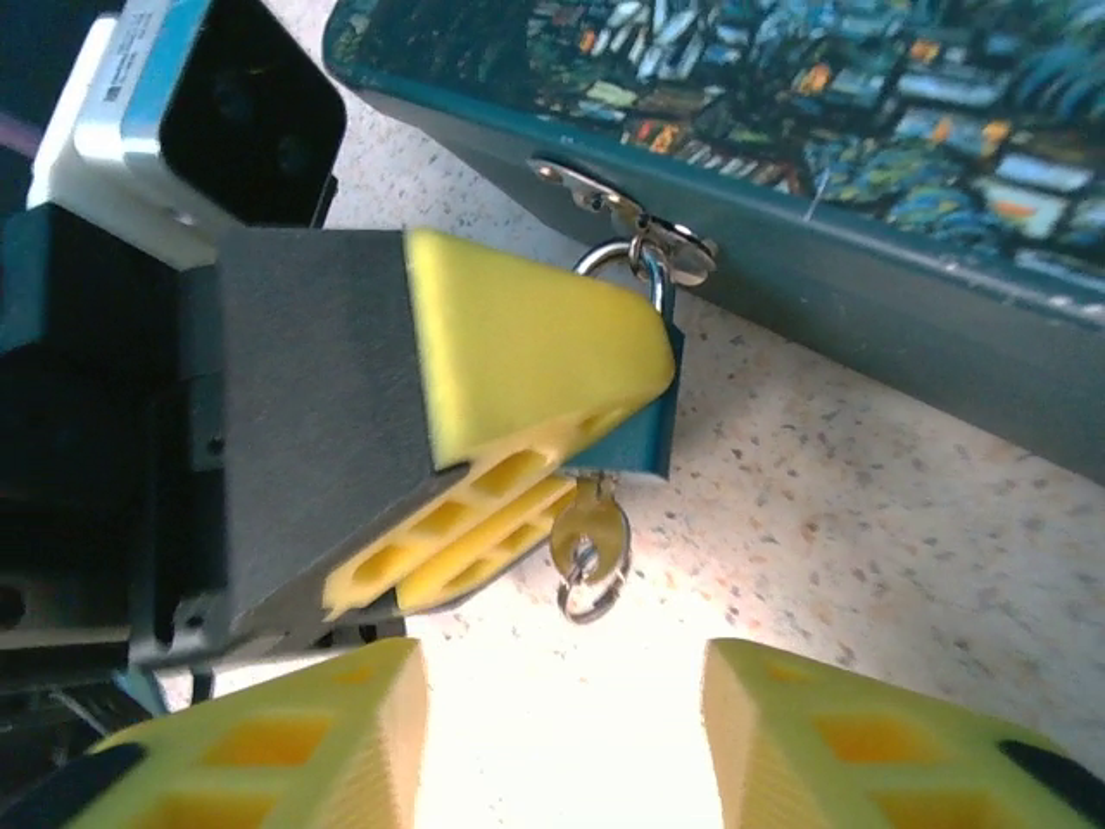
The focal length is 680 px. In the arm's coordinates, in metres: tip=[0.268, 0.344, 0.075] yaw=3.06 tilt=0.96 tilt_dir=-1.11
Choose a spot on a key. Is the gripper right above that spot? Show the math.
Key: pixel (589, 524)
Spot straight below the gripper: (745, 660)
Error right in the picture: about -0.001 m
Error up in the picture: about 0.022 m
Picture right, in the arm's axes = (cos(yaw), sin(yaw)) = (cos(3.06), sin(3.06)) = (-0.997, 0.082)
Picture up, in the arm's axes = (-sin(yaw), cos(yaw)) = (-0.082, -0.997)
Move = error right * picture right + error up * picture up = -0.001 * (-0.997, 0.082) + 0.022 * (-0.082, -0.997) = (-0.001, -0.022) m
Goal = tip + move = (0.268, 0.344) + (-0.001, -0.022) = (0.267, 0.322) m
Length of the move = sqrt((-0.001)^2 + (-0.022)^2) = 0.022 m
Lined up (within 0.02 m)? 0.022 >= 0.02, so no
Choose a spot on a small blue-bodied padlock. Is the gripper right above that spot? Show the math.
Small blue-bodied padlock: pixel (644, 442)
Spot straight below the gripper: (745, 660)
Error right in the picture: about 0.010 m (measured in the arm's xy plane; from this camera angle, the point appears left of the landing spot)
Error up in the picture: about 0.033 m
Picture right, in the arm's axes = (cos(yaw), sin(yaw)) = (cos(3.06), sin(3.06)) = (-0.997, 0.082)
Picture up, in the arm's axes = (-sin(yaw), cos(yaw)) = (-0.082, -0.997)
Move = error right * picture right + error up * picture up = 0.010 * (-0.997, 0.082) + 0.033 * (-0.082, -0.997) = (-0.013, -0.032) m
Goal = tip + move = (0.268, 0.344) + (-0.013, -0.032) = (0.255, 0.312) m
Length of the move = sqrt((-0.013)^2 + (-0.032)^2) = 0.035 m
Lined up (within 0.02 m)? 0.035 >= 0.02, so no
